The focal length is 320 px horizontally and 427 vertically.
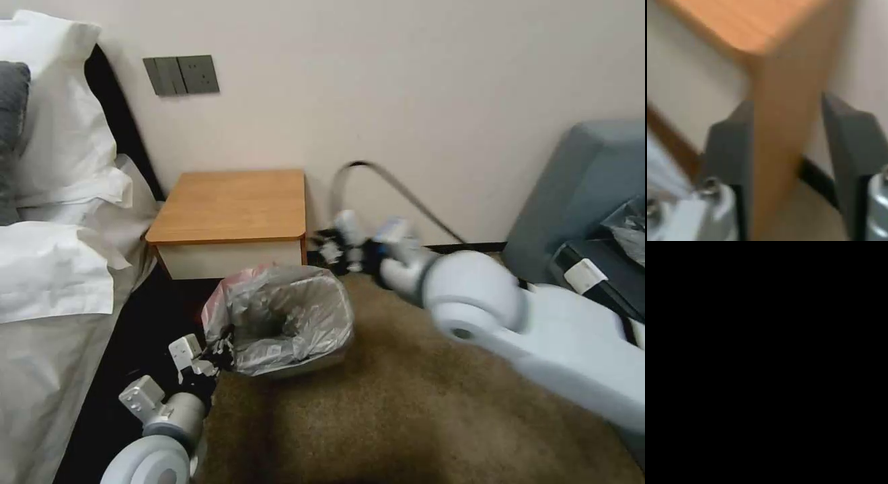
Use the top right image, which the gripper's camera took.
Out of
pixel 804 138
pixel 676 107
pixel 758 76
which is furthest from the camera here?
pixel 804 138

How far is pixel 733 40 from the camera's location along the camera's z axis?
30.9 centimetres

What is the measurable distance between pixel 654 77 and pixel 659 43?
50 mm

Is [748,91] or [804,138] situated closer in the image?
[748,91]

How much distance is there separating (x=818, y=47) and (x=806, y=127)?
0.614 feet

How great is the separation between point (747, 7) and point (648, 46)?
0.488 ft

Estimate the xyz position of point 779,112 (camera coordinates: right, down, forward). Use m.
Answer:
(0.016, -0.009, 0.424)

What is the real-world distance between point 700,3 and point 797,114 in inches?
9.21

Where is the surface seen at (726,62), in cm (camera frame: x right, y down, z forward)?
(-4.4, -4.7, 34.0)

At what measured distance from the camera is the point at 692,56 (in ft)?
1.213

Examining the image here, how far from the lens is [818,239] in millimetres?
732

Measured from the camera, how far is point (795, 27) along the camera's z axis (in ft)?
1.149

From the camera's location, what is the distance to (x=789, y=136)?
53.1 centimetres

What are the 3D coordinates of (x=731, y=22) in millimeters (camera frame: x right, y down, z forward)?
(-36, -77, 327)

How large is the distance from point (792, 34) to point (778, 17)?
22 millimetres

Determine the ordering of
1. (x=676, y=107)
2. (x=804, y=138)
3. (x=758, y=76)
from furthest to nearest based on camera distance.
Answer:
(x=804, y=138), (x=676, y=107), (x=758, y=76)

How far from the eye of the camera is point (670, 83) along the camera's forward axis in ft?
1.362

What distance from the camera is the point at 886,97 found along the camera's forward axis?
0.609 m

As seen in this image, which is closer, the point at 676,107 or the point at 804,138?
the point at 676,107

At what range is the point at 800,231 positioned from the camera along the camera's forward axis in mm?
731

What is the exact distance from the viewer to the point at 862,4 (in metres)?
0.564
